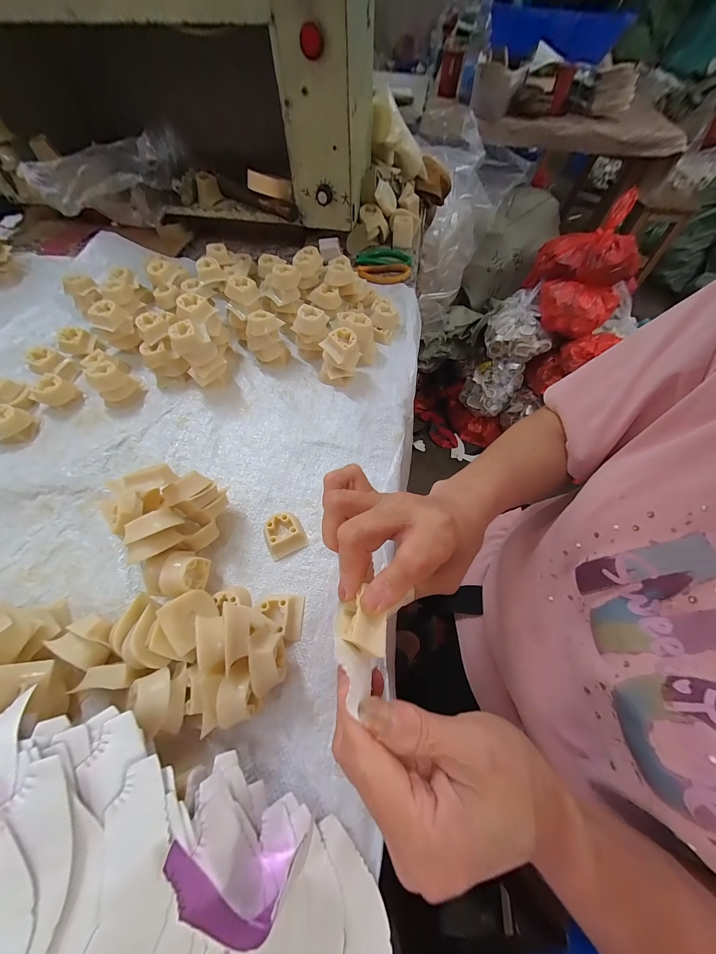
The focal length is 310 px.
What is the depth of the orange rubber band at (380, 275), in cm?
54.2
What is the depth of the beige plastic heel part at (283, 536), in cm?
31.3
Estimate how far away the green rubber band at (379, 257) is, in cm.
56.7
